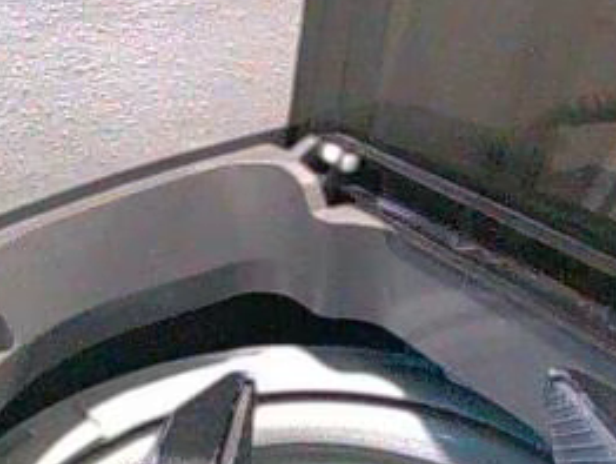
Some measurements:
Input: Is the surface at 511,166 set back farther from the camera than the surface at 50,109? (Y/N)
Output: N.
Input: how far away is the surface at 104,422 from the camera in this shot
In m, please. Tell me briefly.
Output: Roughly 0.543 m from the viewpoint.
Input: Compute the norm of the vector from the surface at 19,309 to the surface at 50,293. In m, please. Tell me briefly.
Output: It's about 0.022 m.
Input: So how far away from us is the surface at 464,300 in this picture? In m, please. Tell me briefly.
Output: Looks like 0.523 m.
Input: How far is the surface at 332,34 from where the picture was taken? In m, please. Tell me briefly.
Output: 0.551 m, roughly.
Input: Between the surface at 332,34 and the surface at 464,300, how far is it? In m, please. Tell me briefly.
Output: About 0.169 m apart.
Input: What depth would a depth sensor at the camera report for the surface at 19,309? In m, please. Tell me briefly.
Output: The surface at 19,309 sits about 0.504 m away.
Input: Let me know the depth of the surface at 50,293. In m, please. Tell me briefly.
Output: 0.521 m, roughly.
